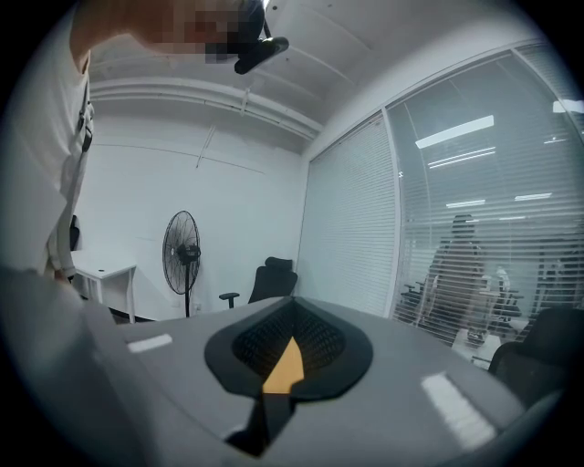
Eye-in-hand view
The distance between the lens and the surface at (291, 134) is 1.92 meters.
The surface at (315, 104) sits 1.64 meters from the camera.
Comparing the surface at (281, 240) with the surface at (301, 287), the object at greater depth is the surface at (281, 240).
